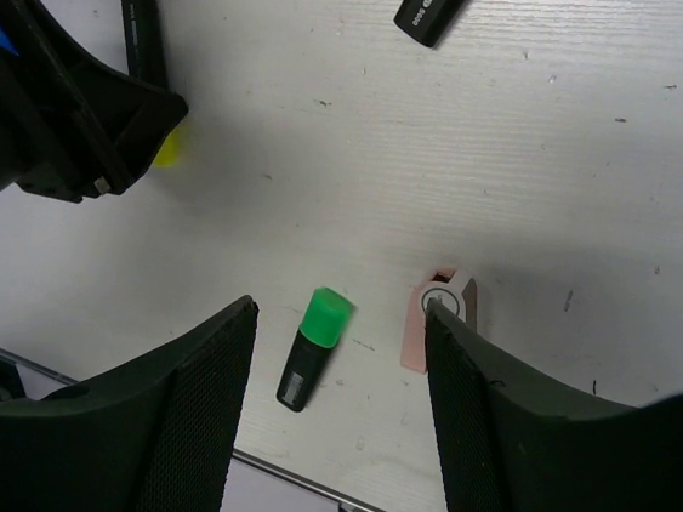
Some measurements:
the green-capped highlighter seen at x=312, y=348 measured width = 2.7 cm
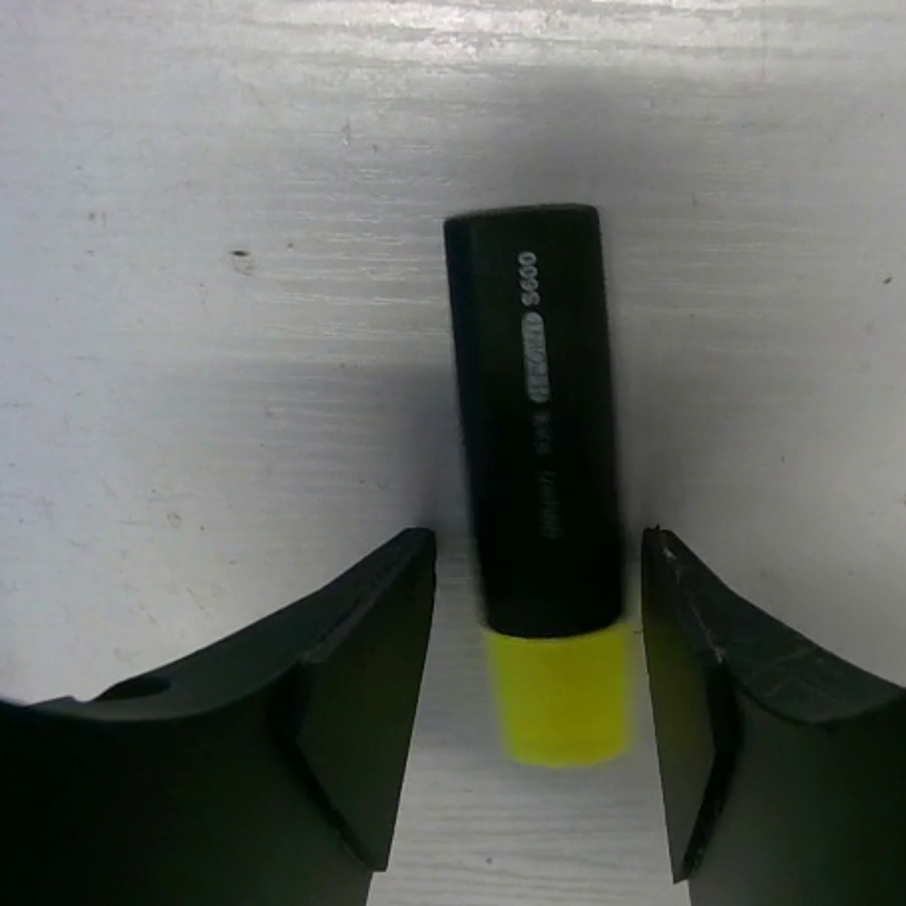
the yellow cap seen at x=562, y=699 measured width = 2.5 cm
